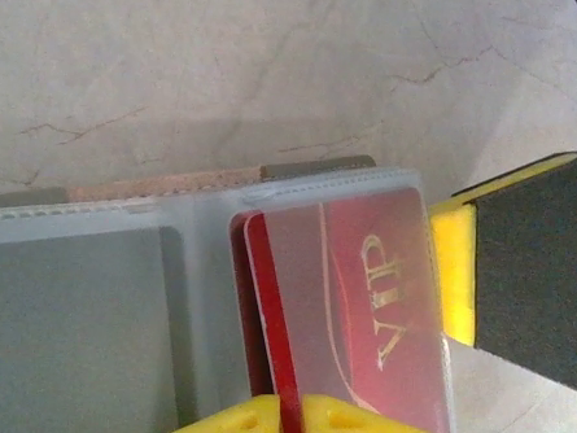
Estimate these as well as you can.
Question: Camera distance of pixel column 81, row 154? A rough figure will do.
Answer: 10 cm

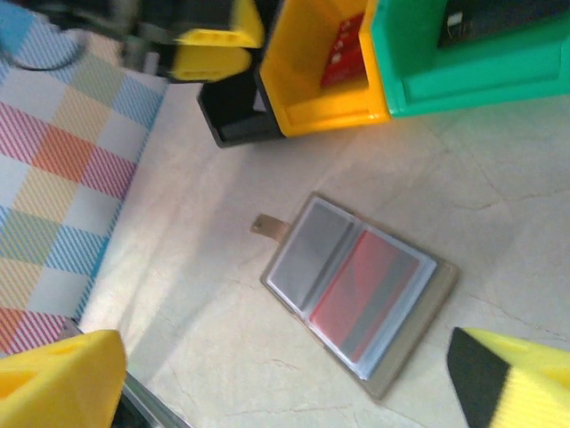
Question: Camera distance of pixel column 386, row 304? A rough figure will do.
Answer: 24 cm

